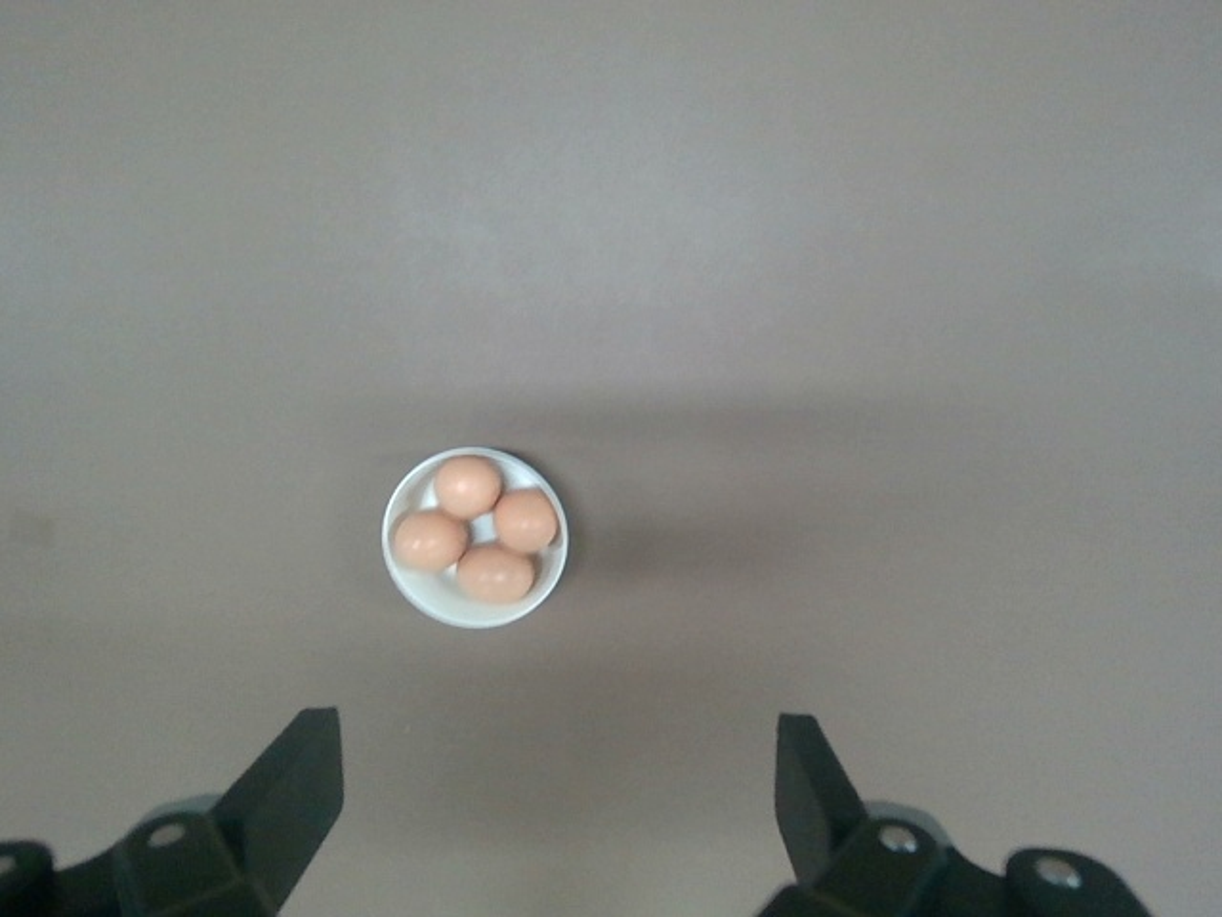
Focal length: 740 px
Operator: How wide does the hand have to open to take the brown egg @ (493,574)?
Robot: approx. 5.0 centimeters
